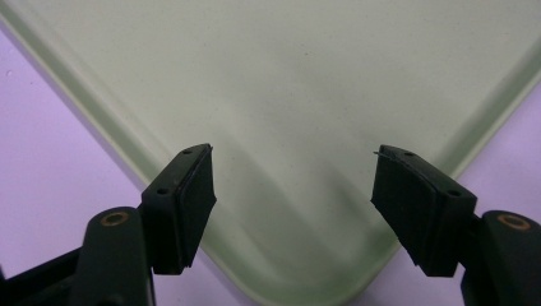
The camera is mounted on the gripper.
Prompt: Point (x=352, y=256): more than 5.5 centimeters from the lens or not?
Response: Yes

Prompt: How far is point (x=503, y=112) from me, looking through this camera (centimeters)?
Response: Roughly 12.2 centimeters

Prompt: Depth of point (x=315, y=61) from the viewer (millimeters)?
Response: Roughly 140 millimeters

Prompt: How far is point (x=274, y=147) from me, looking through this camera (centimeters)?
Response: Roughly 13.1 centimeters

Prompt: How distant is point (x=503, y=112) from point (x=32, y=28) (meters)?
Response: Roughly 0.251 meters

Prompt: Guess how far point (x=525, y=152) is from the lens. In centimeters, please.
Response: Roughly 12.1 centimeters

